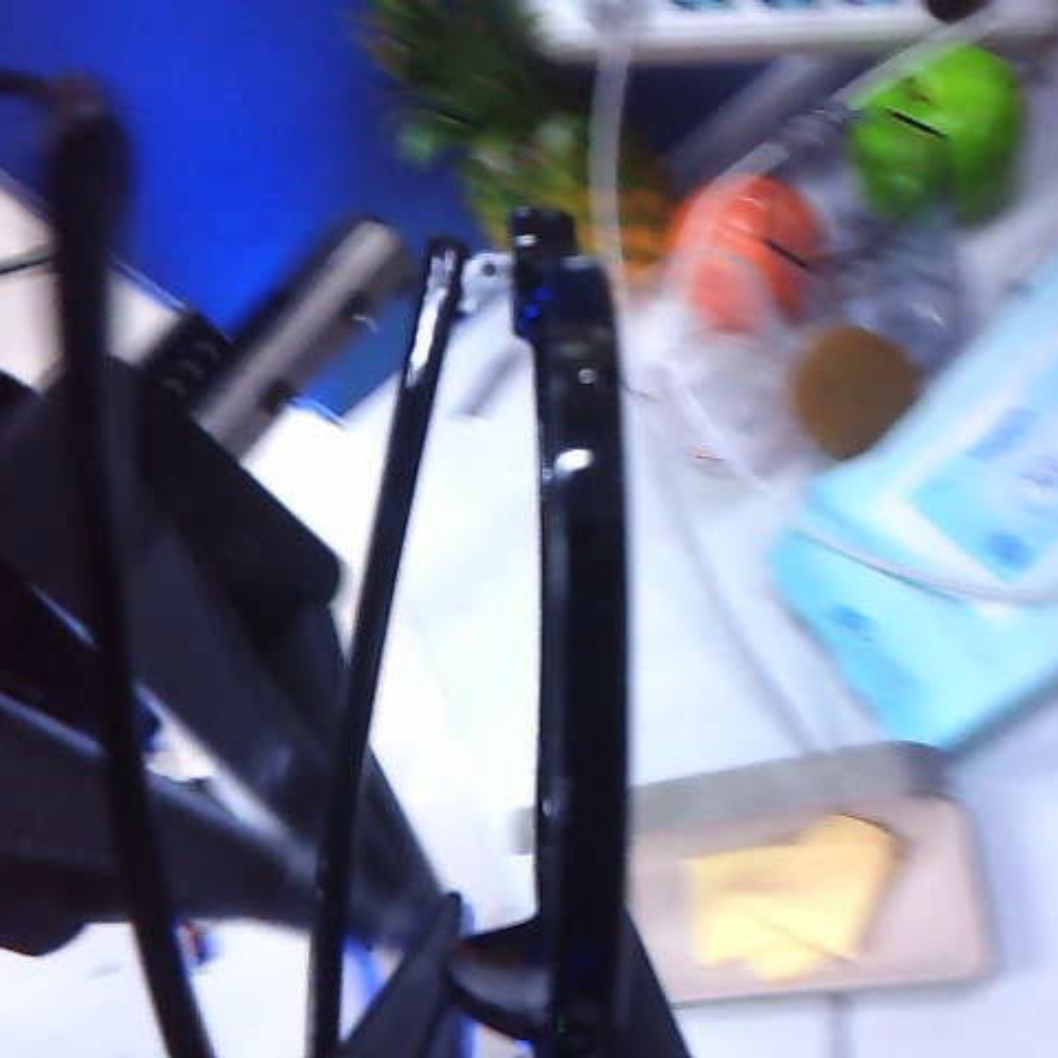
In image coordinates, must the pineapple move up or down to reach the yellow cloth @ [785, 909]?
down

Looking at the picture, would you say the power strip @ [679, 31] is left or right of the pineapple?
right

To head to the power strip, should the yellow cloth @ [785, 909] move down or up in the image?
up

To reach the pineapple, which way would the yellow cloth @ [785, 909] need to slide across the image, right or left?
left

